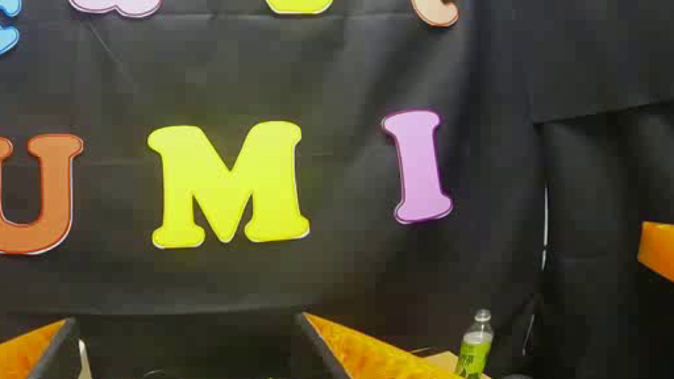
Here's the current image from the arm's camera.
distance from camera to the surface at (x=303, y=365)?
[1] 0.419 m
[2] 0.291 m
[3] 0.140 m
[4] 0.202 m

3

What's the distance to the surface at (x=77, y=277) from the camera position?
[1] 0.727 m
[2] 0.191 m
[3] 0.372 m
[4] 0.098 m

1

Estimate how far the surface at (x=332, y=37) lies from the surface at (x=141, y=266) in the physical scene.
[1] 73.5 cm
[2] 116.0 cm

1

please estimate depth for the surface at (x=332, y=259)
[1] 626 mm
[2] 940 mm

2

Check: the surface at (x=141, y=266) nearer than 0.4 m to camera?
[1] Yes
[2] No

2

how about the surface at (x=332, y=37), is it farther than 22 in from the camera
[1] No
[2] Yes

2

